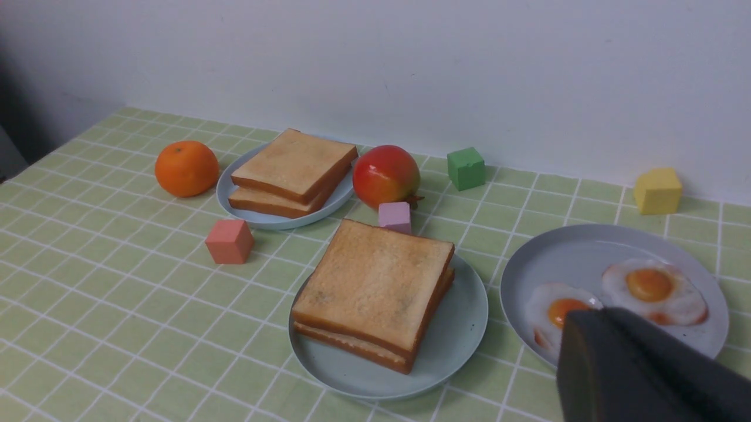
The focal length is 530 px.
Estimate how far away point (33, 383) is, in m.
0.511
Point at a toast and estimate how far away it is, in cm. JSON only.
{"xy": [293, 166], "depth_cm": 66.5}
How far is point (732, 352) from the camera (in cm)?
43.4
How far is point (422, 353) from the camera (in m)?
0.472
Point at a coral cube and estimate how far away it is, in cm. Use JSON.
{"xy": [230, 241], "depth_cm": 57.6}
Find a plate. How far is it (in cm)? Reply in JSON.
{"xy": [361, 380], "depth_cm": 46.1}
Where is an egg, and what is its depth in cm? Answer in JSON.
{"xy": [648, 286], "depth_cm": 48.0}
